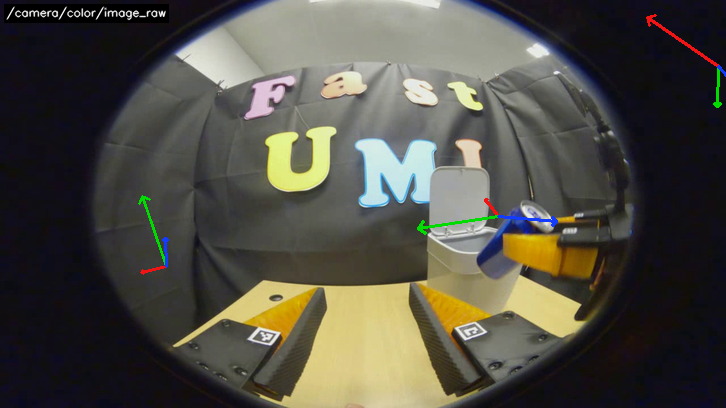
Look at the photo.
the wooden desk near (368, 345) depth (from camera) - 35.4 centimetres
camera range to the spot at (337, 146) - 74.1 centimetres
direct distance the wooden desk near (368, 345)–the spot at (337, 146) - 83.1 centimetres
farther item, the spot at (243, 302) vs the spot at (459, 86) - the spot at (459, 86)
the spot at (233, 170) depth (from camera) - 72.1 centimetres
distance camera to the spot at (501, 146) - 73.9 centimetres
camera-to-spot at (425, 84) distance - 73.7 centimetres
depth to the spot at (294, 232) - 74.6 centimetres
